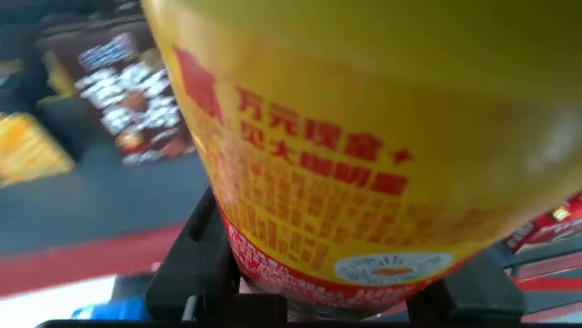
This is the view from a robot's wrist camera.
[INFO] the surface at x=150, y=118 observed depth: 0.294 m
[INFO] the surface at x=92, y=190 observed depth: 0.320 m
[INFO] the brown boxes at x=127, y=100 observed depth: 0.274 m
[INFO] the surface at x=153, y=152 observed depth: 0.327 m
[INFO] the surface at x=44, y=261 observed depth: 0.278 m
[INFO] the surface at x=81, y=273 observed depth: 0.288 m
